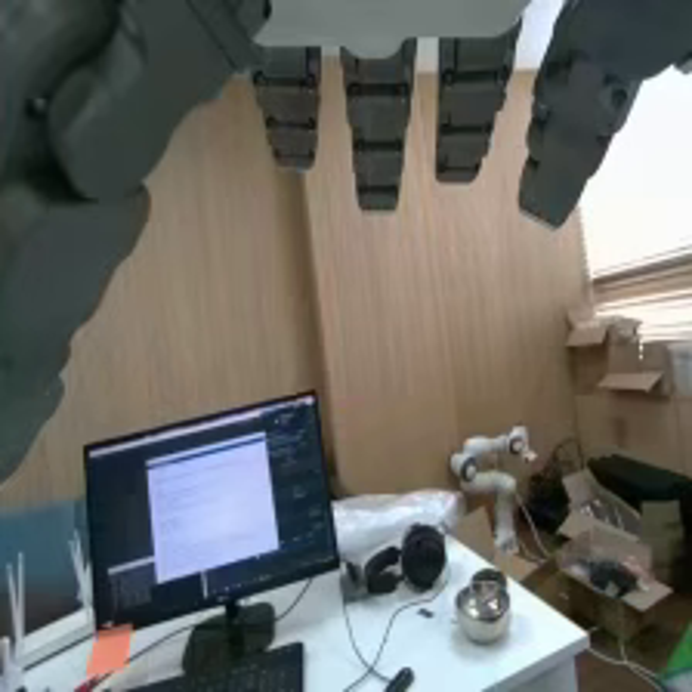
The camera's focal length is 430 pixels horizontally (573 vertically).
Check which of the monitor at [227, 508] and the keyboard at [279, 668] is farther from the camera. monitor
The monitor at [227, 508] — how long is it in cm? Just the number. 53.2
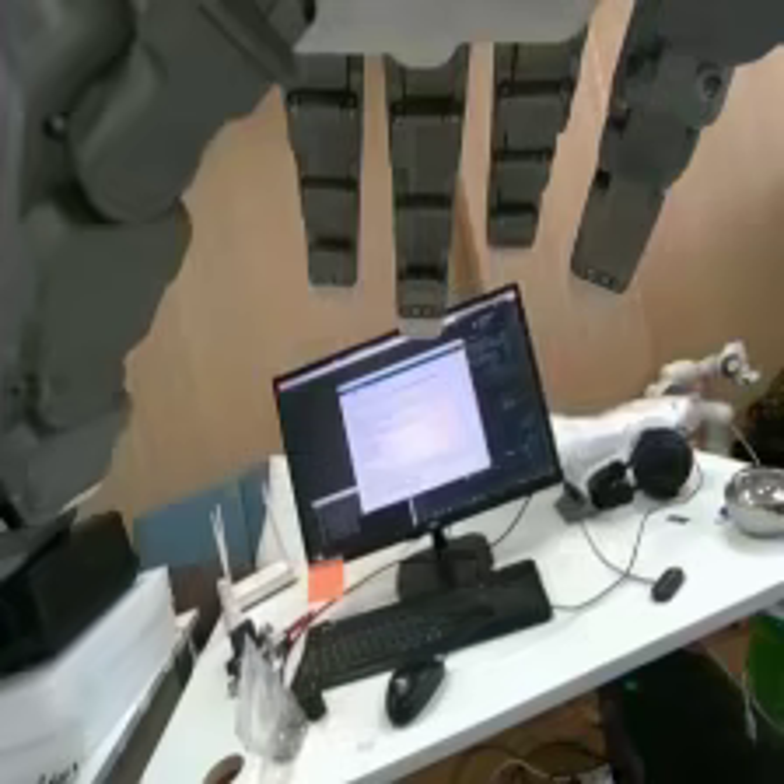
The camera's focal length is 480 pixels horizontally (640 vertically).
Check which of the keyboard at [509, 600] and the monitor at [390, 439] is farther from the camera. monitor
